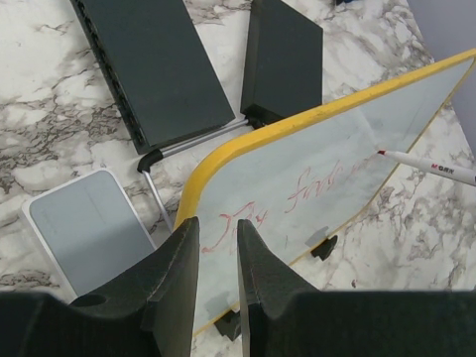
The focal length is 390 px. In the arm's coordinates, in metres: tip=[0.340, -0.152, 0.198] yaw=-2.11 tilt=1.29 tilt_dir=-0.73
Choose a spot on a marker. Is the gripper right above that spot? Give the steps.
Marker: at (455, 174)
Where the gripper would land: (91, 275)
Error right in the picture ≈ 0.175 m
Error up in the picture ≈ 0.058 m
Picture right, in the arm's axes = (cos(yaw), sin(yaw)) = (cos(-2.11), sin(-2.11)) = (-0.513, -0.858)
Picture up, in the arm's axes = (-sin(yaw), cos(yaw)) = (0.858, -0.513)
Move = error right × picture right + error up × picture up = 0.175 × (-0.513, -0.858) + 0.058 × (0.858, -0.513) = (-0.040, -0.180) m
Target = tip + move = (0.340, -0.152) + (-0.040, -0.180) = (0.300, -0.332) m
Length of the move = √((-0.040)² + (-0.180)²) = 0.184 m
Lined up (within 0.02 m)? 0.184 ≥ 0.02, so no
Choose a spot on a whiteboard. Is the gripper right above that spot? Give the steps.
Whiteboard: at (290, 178)
Where the gripper would land: (91, 275)
Error right in the picture ≈ 0.055 m
Error up in the picture ≈ 0.039 m
Picture right, in the arm's axes = (cos(yaw), sin(yaw)) = (cos(-2.11), sin(-2.11)) = (-0.513, -0.858)
Picture up, in the arm's axes = (-sin(yaw), cos(yaw)) = (0.858, -0.513)
Move = error right × picture right + error up × picture up = 0.055 × (-0.513, -0.858) + 0.039 × (0.858, -0.513) = (0.005, -0.067) m
Target = tip + move = (0.340, -0.152) + (0.005, -0.067) = (0.345, -0.219) m
Length of the move = √(0.005² + (-0.067)²) = 0.067 m
Lined up (within 0.02 m)? 0.067 ≥ 0.02, so no
